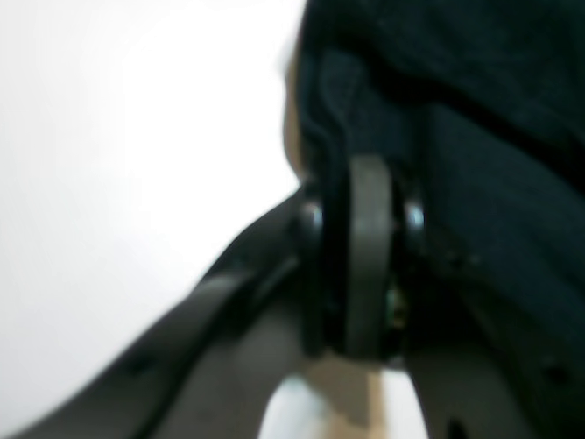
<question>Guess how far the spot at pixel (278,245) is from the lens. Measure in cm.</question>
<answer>9.3 cm</answer>
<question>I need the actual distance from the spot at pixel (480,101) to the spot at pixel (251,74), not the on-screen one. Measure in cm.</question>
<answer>7.2 cm</answer>
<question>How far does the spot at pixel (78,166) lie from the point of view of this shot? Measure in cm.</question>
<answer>12.7 cm</answer>
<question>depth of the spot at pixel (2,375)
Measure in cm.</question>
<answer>11.3 cm</answer>
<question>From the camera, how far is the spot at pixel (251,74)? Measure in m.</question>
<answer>0.143 m</answer>
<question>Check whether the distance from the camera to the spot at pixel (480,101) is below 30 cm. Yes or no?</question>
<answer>yes</answer>
